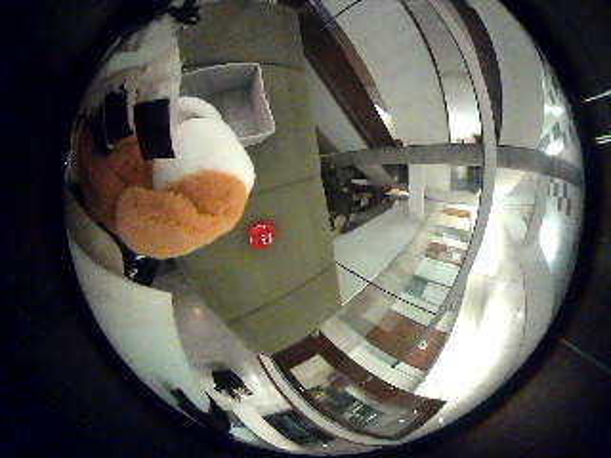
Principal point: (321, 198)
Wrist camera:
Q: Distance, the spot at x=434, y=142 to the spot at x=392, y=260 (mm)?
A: 3546 millimetres
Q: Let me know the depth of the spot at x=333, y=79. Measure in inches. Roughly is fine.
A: 157 inches
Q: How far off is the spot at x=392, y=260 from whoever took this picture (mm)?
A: 2867 millimetres
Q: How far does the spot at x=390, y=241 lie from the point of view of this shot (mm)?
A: 3530 millimetres
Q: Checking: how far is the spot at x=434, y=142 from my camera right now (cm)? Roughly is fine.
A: 343 centimetres
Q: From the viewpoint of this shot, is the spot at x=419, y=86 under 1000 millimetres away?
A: no
